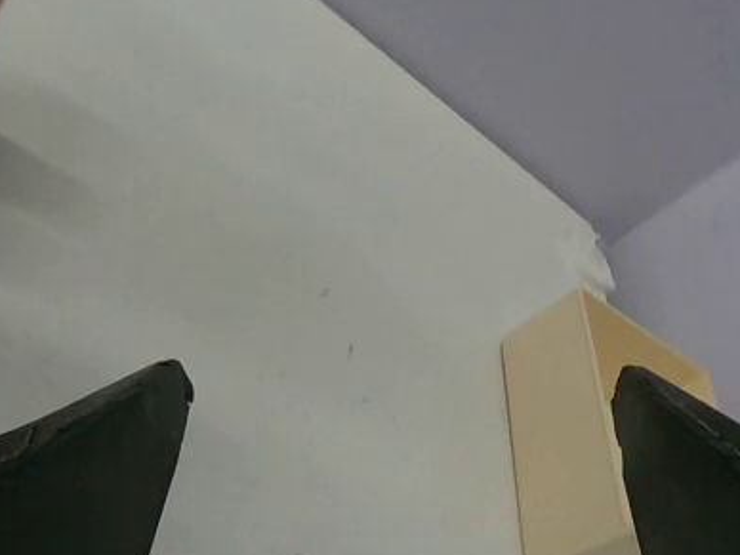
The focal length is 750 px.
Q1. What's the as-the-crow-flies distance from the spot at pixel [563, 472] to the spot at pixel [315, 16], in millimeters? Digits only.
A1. 391

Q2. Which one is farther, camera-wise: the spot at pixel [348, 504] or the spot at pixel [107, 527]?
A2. spot at pixel [348, 504]

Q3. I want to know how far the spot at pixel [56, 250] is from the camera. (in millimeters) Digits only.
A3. 324

